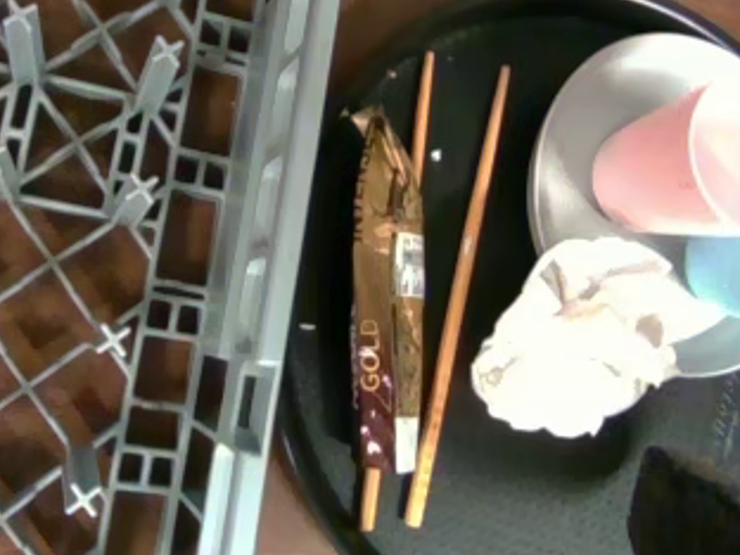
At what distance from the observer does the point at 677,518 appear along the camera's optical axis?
94 mm

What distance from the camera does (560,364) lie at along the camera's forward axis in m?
0.373

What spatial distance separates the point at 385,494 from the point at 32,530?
163 millimetres

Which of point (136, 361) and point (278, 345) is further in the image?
point (136, 361)

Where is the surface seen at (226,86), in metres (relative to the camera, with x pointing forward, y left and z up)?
(0.360, 0.069, 0.092)

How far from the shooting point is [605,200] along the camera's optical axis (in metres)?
0.424

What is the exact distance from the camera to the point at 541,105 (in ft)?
1.412

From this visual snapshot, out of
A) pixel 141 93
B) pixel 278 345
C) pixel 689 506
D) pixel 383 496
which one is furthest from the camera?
pixel 383 496

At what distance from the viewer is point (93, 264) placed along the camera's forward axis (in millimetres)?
335

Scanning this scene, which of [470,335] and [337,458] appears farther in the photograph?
[470,335]

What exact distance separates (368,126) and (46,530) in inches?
9.21

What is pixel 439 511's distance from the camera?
1.298 feet

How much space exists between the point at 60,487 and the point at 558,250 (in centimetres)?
25.0

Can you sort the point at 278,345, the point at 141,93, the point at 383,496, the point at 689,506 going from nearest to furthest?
1. the point at 689,506
2. the point at 278,345
3. the point at 141,93
4. the point at 383,496

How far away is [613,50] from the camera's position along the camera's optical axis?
42.5 cm

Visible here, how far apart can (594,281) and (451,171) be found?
8.8cm

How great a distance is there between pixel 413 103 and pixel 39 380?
8.94 inches

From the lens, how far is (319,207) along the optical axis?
1.230 feet

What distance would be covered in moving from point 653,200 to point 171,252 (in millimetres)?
231

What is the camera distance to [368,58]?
0.393m

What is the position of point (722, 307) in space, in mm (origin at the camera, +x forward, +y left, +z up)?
(441, -185, -15)

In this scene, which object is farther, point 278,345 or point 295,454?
point 295,454

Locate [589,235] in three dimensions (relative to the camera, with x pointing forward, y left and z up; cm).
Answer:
(43.3, -11.6, 2.3)
